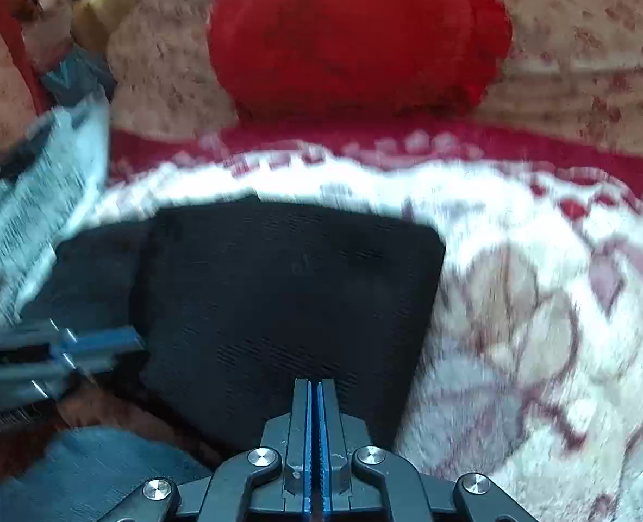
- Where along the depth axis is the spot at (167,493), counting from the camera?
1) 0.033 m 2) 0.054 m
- 2
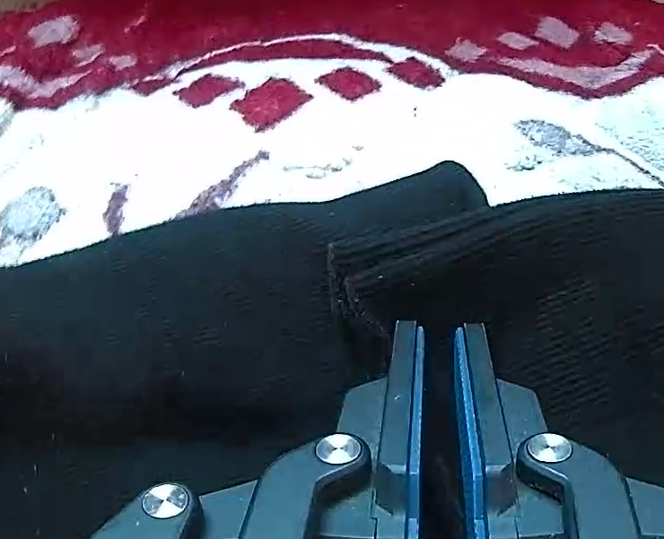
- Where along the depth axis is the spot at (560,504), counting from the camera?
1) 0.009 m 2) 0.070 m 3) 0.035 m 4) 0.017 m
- 2
